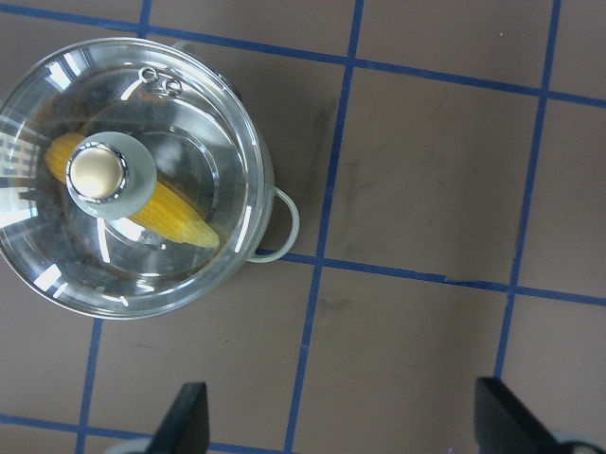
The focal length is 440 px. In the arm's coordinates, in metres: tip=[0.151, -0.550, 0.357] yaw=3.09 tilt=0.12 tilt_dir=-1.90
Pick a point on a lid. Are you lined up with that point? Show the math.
Lid: at (133, 177)
Spot straight below the gripper: (307, 283)
Error right in the picture ≈ -0.135 m
Error up in the picture ≈ 0.103 m
Picture right, in the arm's axes = (cos(yaw), sin(yaw)) = (cos(3.09), sin(3.09)) = (-0.999, 0.052)
Picture up, in the arm's axes = (-sin(yaw), cos(yaw)) = (-0.052, -0.999)
Move = error right * picture right + error up * picture up = -0.135 * (-0.999, 0.052) + 0.103 * (-0.052, -0.999) = (0.130, -0.110) m
New position = tip + move = (0.151, -0.550) + (0.130, -0.110) = (0.281, -0.660) m
Distance to move = sqrt(0.130^2 + (-0.110)^2) = 0.170 m
Lined up (within 0.02 m)? 0.170 >= 0.02, so no
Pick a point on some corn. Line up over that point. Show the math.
Corn: at (167, 215)
Spot straight below the gripper: (307, 283)
Error right in the picture ≈ -0.135 m
Error up in the picture ≈ 0.079 m
Picture right, in the arm's axes = (cos(yaw), sin(yaw)) = (cos(3.09), sin(3.09)) = (-0.999, 0.052)
Picture up, in the arm's axes = (-sin(yaw), cos(yaw)) = (-0.052, -0.999)
Move = error right * picture right + error up * picture up = -0.135 * (-0.999, 0.052) + 0.079 * (-0.052, -0.999) = (0.131, -0.086) m
New position = tip + move = (0.151, -0.550) + (0.131, -0.086) = (0.282, -0.636) m
Distance to move = sqrt(0.131^2 + (-0.086)^2) = 0.157 m
Already lined up (within 0.02 m)? 0.157 >= 0.02, so no
